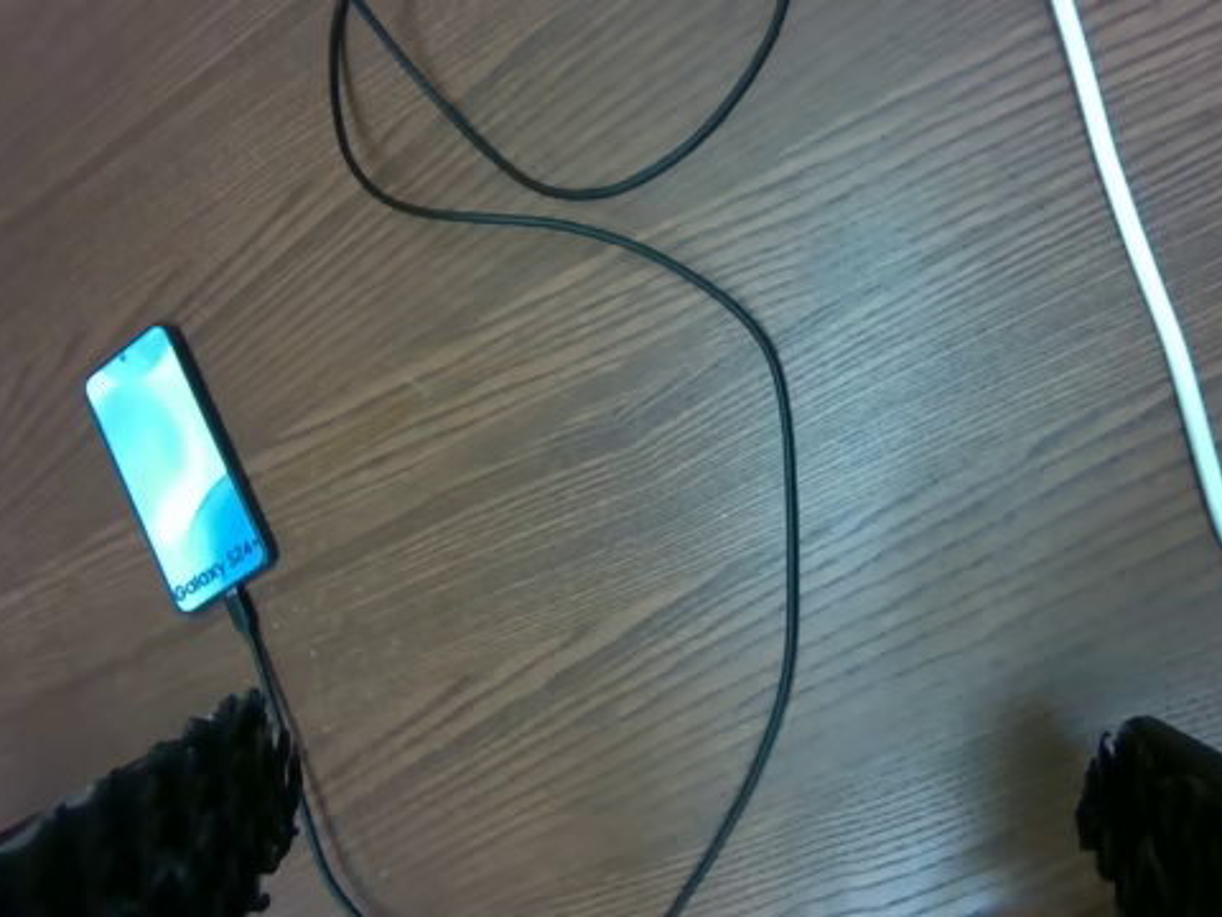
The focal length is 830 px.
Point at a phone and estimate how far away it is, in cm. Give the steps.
Position in the image: (148, 398)
Opposite edges: (125, 347), (230, 587)
Size in the image = sqrt((230 - 125)^2 + (587 - 347)^2) = 262 px
True size ≈ 15.7 cm
Distance from the camera = focal length * true size / size in the image = 830 * 15.7 / 262 = 49.7 cm
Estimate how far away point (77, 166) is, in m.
0.504
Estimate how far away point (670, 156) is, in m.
0.394
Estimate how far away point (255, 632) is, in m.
0.467
